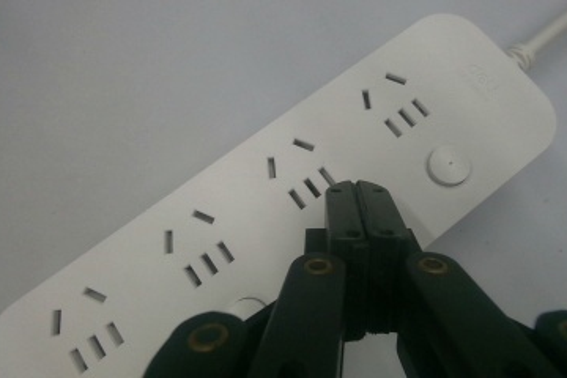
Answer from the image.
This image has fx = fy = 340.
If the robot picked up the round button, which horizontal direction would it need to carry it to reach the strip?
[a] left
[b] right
[a]
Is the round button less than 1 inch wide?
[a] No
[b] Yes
[b]
